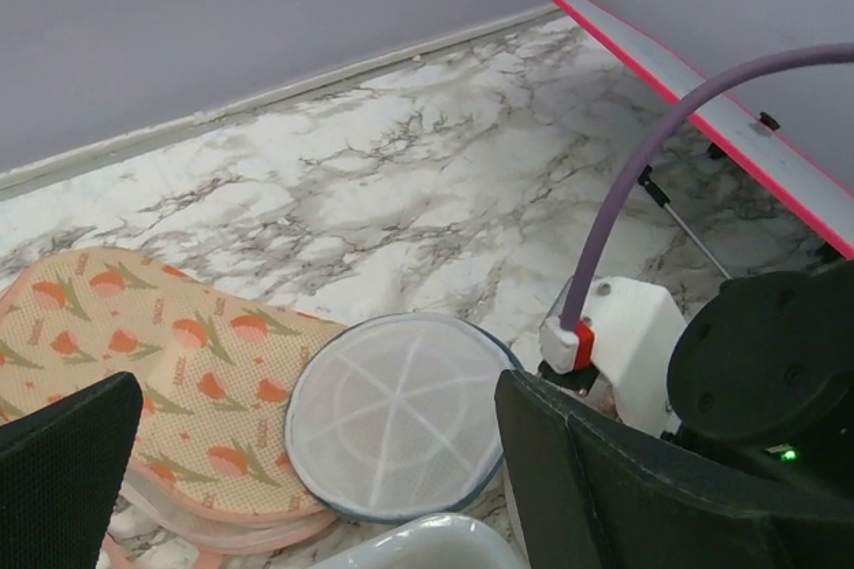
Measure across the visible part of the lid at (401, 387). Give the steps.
Physical size: about 13.7 cm
Opposite edges: (380, 521), (414, 313)
Apparent size = sqrt((414 - 380)^2 + (521 - 313)^2) = 211 px
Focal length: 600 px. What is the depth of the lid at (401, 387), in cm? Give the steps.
Distance from the camera = focal length * physical size / apparent size = 600 * 13.7 / 211 = 39.0 cm
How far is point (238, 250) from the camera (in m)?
0.527
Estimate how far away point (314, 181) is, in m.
0.578
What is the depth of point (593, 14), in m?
0.498
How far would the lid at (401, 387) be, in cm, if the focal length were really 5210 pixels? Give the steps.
Distance from the camera = focal length * physical size / apparent size = 5210 * 13.7 / 211 = 338.3 cm
